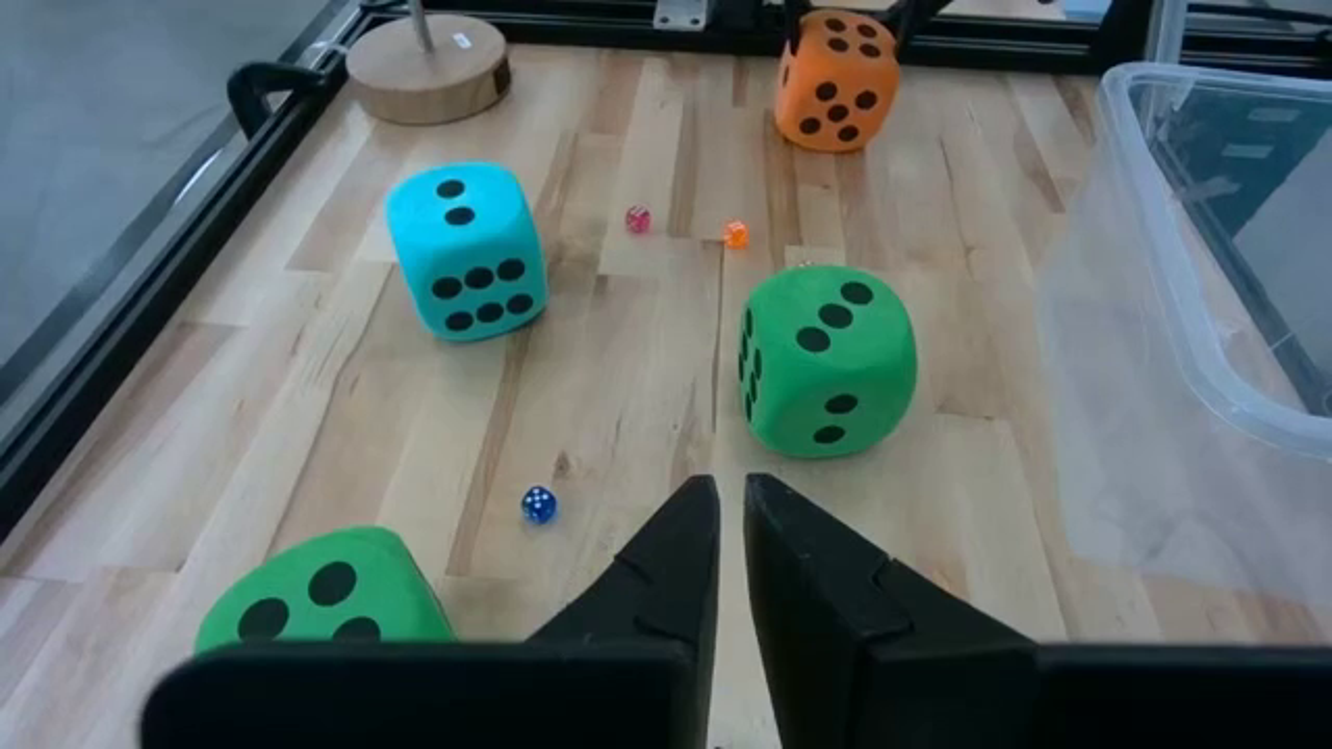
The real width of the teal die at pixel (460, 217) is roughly 0.078 metres.
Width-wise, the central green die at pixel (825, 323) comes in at 0.090 metres.
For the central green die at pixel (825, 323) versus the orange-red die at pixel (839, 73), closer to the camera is the central green die.
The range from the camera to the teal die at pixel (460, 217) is 0.387 metres.
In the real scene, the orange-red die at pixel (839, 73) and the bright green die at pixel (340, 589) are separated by 0.478 metres, point to point.
